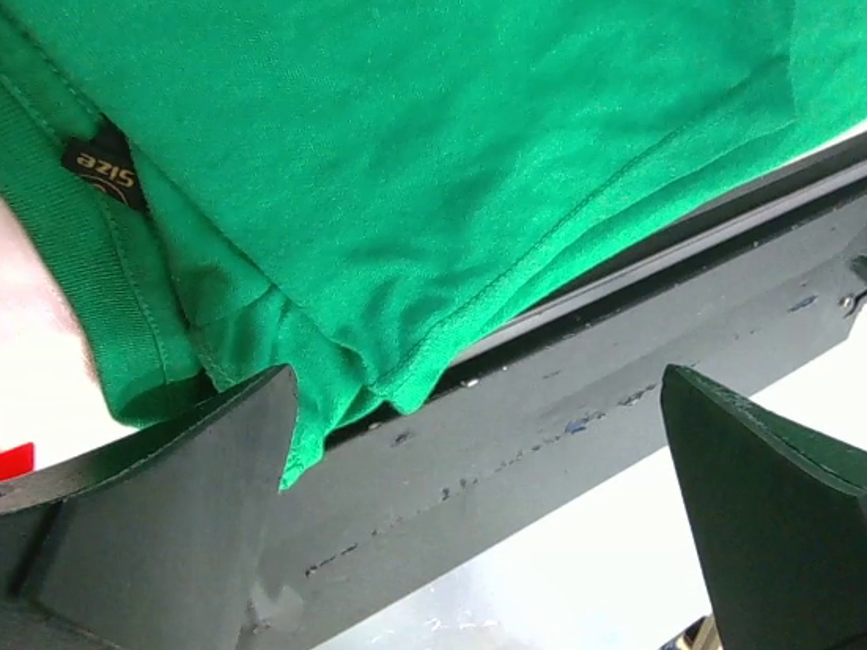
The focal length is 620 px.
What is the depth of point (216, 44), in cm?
12.7
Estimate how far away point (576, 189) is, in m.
0.203
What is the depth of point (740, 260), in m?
0.286
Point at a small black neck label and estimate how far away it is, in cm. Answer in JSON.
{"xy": [104, 169], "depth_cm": 13.5}
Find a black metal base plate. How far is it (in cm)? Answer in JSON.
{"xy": [606, 389], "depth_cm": 29.0}
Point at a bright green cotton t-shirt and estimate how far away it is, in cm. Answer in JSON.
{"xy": [450, 107], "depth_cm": 16.4}
